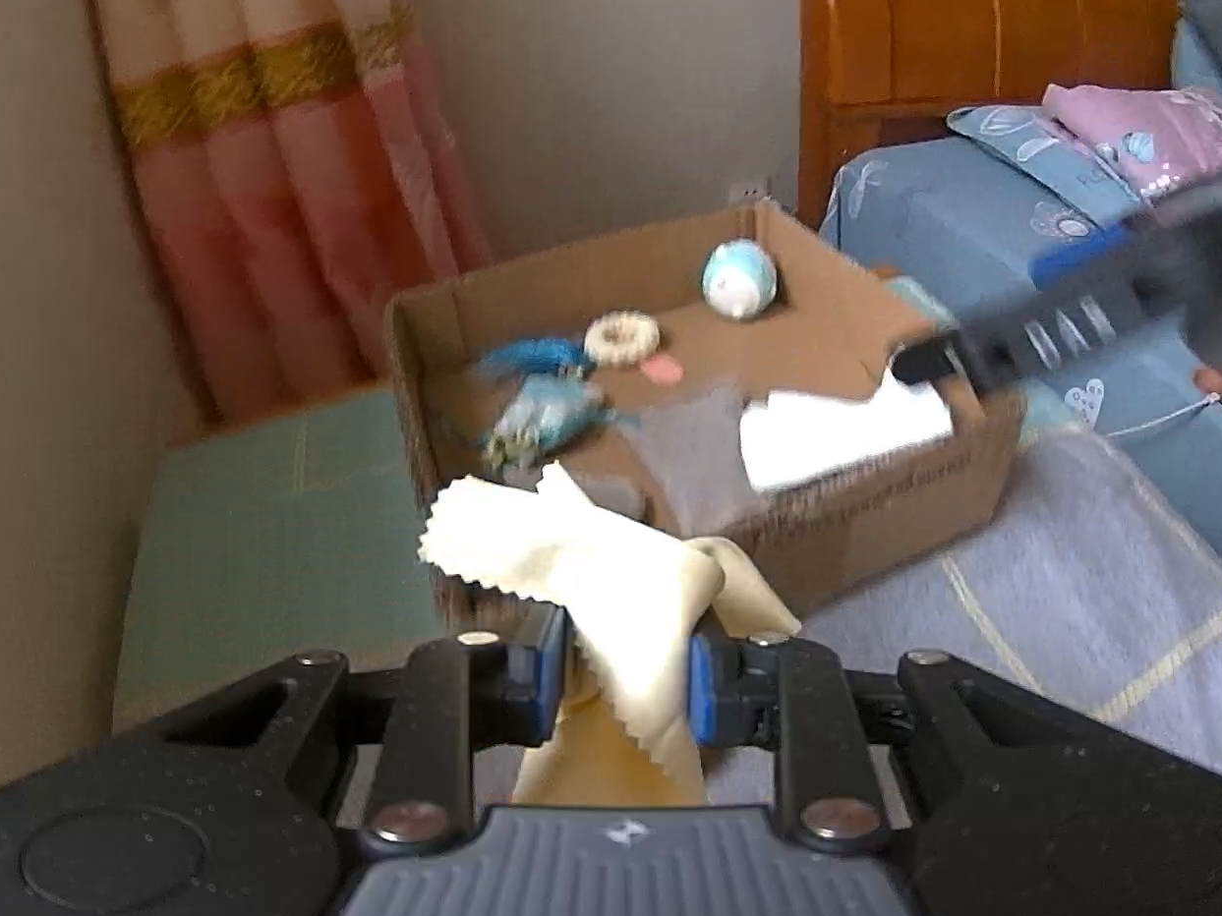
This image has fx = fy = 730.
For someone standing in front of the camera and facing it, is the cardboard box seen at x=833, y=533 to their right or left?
left
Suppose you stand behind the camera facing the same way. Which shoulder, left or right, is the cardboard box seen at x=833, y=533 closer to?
right
